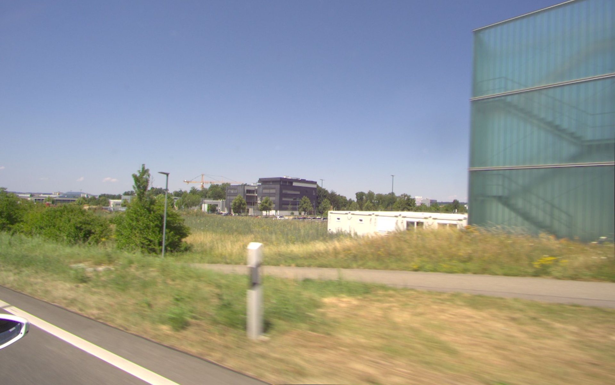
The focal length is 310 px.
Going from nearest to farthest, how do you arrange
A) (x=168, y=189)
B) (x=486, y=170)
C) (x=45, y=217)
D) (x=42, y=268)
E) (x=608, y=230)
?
(x=42, y=268), (x=608, y=230), (x=486, y=170), (x=168, y=189), (x=45, y=217)

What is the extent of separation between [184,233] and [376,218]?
19359mm

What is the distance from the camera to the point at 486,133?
15.5 m

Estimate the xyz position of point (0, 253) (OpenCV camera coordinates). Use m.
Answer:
(-8.42, 1.45, 8.61)

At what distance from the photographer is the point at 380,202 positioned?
77215 mm

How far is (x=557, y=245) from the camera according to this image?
12735mm

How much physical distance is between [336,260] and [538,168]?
32.5ft

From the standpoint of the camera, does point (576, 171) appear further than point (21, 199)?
No

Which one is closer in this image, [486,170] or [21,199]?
[486,170]

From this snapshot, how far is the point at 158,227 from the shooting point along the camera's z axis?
2047cm

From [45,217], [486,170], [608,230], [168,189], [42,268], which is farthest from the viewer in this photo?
[45,217]

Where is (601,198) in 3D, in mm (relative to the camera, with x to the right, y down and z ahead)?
(11890, 7, 12761)

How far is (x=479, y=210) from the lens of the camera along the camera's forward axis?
1561 centimetres

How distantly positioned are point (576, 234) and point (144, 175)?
23601 millimetres

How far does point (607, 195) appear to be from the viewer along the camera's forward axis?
41.3ft

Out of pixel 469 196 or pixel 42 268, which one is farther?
pixel 469 196

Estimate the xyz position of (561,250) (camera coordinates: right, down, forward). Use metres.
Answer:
(9.00, 1.78, 11.17)

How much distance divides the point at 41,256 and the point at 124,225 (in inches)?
571

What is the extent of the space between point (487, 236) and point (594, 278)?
5357 millimetres

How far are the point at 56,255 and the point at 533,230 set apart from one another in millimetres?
17933

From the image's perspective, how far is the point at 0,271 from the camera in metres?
6.88

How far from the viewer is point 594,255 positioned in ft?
33.4

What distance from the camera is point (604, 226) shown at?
12.6 meters
